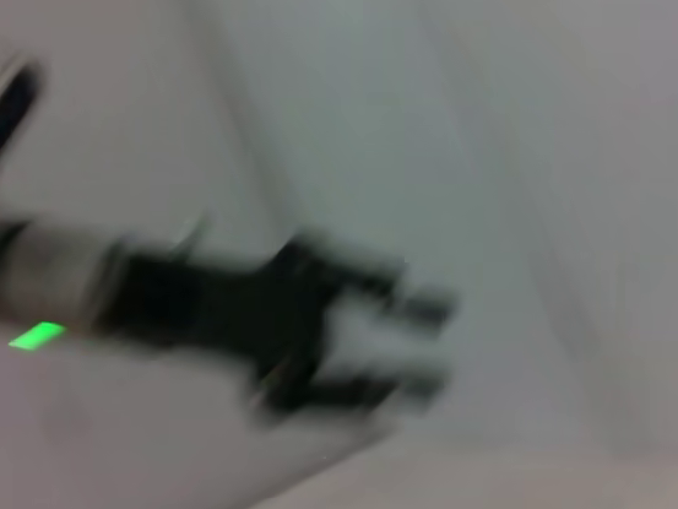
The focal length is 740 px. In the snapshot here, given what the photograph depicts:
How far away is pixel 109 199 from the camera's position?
907mm

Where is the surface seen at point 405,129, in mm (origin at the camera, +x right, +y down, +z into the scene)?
(70, -133, 786)

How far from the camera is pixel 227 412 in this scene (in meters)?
0.939

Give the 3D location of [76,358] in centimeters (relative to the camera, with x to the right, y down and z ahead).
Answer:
(-30.4, 12.1, 86.7)

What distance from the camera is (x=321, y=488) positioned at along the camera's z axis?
2.968 feet

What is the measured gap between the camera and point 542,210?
2.220ft

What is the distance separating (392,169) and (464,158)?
129 millimetres

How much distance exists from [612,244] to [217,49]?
0.598 m

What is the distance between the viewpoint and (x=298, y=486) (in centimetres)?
95.3

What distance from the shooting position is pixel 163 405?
0.906 m

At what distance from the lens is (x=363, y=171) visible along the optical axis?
88.3 cm

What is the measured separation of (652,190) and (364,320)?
53.7cm

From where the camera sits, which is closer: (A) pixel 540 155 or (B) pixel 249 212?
(A) pixel 540 155

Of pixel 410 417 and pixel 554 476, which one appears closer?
pixel 554 476

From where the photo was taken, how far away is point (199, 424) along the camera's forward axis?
3.026 feet

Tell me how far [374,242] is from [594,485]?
385mm

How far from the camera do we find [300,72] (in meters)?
0.910

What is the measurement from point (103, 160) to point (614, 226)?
60.1 cm

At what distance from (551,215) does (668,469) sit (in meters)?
0.238

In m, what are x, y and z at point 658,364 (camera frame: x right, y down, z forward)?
(0.273, 0.094, 0.643)
